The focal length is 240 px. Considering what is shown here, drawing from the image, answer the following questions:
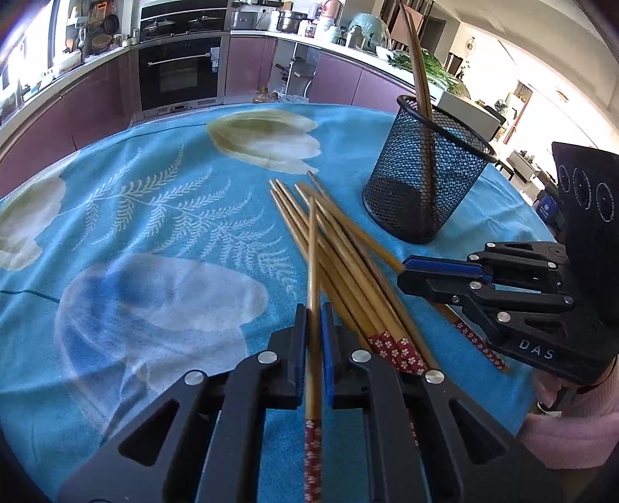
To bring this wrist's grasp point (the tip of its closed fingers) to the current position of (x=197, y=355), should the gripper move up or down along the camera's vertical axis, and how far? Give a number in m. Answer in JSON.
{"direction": "down", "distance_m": 0.020}

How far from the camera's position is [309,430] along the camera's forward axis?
85mm

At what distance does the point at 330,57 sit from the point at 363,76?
13.18 inches

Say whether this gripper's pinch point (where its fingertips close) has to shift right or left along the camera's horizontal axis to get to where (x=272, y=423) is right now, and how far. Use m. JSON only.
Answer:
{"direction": "left", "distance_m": 0.019}

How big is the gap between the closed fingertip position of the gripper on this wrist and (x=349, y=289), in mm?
30

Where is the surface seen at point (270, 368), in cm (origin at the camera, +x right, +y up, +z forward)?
(-1.5, -4.2, 7.7)

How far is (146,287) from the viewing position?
0.390 ft

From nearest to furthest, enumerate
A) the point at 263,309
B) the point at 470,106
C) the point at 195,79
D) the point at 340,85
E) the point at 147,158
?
1. the point at 263,309
2. the point at 147,158
3. the point at 470,106
4. the point at 340,85
5. the point at 195,79

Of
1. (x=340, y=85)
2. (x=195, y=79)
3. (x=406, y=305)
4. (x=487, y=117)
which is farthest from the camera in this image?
(x=195, y=79)

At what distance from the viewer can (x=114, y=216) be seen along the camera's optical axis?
0.14 metres

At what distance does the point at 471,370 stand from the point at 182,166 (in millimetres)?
293

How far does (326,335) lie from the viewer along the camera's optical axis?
9.7cm

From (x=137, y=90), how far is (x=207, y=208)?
2.37m

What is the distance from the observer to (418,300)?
0.518ft

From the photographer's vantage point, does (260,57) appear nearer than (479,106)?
No

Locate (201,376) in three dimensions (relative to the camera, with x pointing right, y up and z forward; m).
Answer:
(-0.038, -0.044, 0.068)

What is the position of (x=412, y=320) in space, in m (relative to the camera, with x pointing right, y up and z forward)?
(0.069, -0.047, 0.147)

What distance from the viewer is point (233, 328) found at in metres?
0.12

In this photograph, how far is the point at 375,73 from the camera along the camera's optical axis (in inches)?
30.29

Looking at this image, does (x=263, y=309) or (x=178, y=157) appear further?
(x=178, y=157)

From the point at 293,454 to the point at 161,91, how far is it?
2.52 m

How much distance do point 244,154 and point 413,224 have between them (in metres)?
0.17

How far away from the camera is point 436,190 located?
156mm

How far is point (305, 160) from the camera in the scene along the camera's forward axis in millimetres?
231

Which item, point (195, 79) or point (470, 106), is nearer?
point (470, 106)

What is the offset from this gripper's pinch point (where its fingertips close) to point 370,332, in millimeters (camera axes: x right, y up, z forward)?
(35, -13, 0)

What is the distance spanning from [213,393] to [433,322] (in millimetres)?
146
